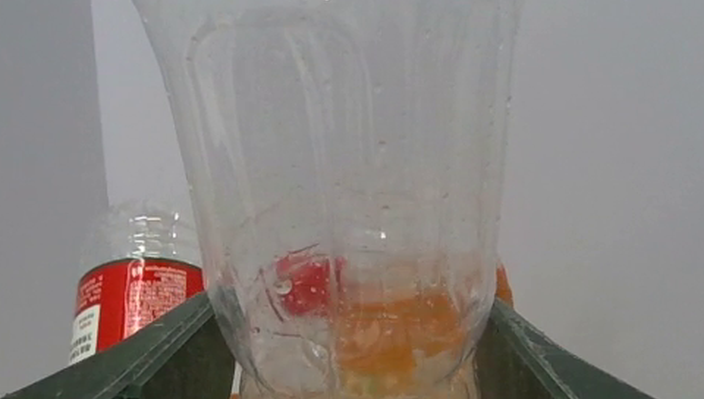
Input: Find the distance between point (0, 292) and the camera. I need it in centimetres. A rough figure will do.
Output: Depth: 54 centimetres.
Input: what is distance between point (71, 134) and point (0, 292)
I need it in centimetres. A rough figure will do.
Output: Around 15 centimetres.
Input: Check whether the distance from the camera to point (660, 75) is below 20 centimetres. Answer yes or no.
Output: no
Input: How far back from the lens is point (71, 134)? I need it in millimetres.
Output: Around 578 millimetres.
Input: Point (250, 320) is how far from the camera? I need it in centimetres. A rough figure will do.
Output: About 13 centimetres from the camera.
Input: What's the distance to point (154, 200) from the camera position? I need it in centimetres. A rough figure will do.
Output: Close to 61 centimetres.
